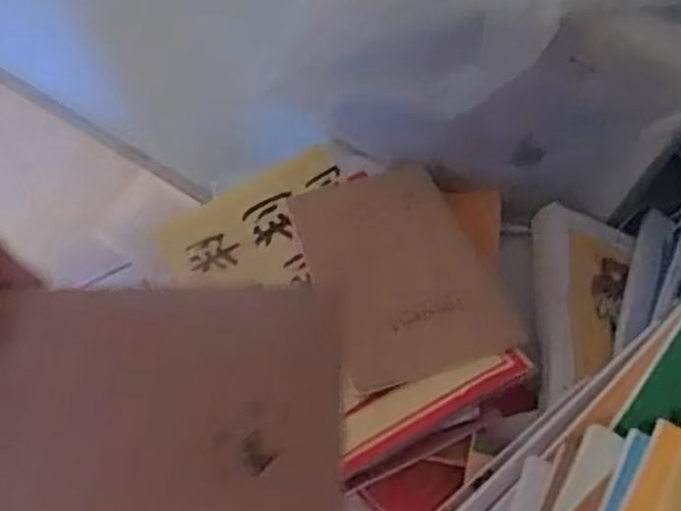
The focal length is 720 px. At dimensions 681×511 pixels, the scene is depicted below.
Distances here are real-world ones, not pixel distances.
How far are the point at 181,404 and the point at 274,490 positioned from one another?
74mm

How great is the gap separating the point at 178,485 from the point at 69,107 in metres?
1.182

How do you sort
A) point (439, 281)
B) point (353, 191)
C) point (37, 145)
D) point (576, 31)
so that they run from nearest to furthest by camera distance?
point (576, 31) < point (439, 281) < point (353, 191) < point (37, 145)

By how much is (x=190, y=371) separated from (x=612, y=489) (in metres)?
0.234

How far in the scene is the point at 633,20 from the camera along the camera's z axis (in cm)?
54.3

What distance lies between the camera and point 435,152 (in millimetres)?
684

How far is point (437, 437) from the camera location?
1.842 feet

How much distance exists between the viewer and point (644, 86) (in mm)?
583

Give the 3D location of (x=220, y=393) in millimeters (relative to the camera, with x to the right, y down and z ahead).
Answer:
(-70, 77, 422)

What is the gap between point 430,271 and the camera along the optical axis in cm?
63.4

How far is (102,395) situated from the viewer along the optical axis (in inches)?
16.06

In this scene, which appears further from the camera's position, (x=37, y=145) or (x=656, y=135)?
(x=37, y=145)

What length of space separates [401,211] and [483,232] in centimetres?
9.0

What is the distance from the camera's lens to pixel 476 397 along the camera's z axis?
567 mm

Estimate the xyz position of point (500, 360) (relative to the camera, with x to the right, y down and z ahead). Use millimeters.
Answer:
(116, 74, 582)

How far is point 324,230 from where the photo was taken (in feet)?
2.197

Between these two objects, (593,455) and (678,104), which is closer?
(593,455)

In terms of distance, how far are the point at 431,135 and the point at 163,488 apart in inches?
15.37

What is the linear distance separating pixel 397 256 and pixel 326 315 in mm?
239

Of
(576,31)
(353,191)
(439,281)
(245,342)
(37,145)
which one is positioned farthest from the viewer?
(37,145)

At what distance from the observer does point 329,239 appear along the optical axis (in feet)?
2.176

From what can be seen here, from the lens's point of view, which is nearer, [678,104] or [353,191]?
[678,104]

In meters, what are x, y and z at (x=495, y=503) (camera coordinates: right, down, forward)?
(0.085, 0.139, 0.459)
